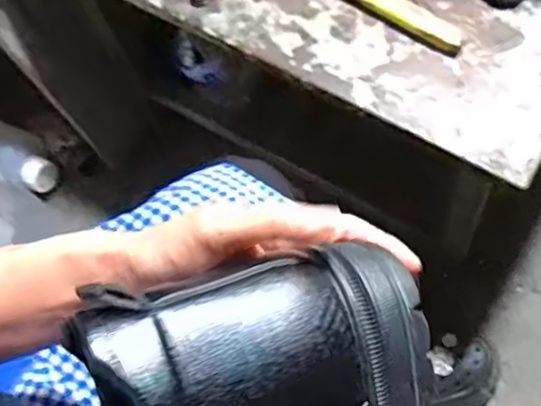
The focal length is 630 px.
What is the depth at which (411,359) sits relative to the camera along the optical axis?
27.8 cm

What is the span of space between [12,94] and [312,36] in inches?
23.06

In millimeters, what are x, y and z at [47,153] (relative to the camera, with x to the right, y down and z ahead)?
(-296, -58, 981)

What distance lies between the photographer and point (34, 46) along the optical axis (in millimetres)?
840

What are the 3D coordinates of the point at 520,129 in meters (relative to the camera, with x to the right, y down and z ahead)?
(0.205, -0.061, 0.507)

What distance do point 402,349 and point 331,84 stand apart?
12.65 inches

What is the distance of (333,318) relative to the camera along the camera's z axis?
271 millimetres

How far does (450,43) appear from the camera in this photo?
54.6cm

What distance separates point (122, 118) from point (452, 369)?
0.546 meters

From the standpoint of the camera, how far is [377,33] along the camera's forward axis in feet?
1.859

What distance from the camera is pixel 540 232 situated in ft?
2.804

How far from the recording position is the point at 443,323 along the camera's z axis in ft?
2.823

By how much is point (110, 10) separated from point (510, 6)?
1.502 feet

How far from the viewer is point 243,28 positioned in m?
0.589

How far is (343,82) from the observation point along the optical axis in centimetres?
55.3

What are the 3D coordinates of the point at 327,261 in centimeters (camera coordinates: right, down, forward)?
(2.6, 2.7, 28.8)

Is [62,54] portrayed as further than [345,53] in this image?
Yes

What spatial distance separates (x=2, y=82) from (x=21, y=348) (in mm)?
759

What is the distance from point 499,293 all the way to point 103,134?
58.3 centimetres
